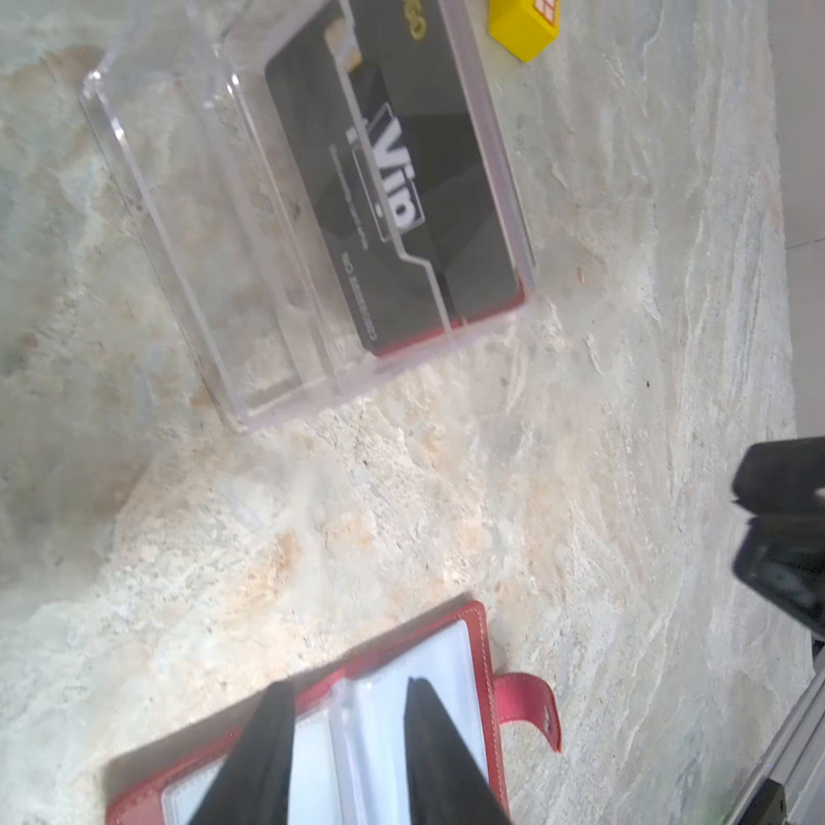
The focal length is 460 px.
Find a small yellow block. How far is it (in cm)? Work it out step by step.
Position in the image: (525, 36)
Opposite edges: (489, 30), (558, 30)
Size in pixels = 558 - 489 = 69 px
True size ~ 3.3 cm
Depth = focal length * true size / size in pixels = 460 * 3.3 / 69 = 22.0 cm
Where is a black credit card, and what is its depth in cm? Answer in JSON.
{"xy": [379, 67], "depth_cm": 12.5}
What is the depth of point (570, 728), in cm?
25.7
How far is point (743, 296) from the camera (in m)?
0.39
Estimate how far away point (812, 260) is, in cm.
48.1
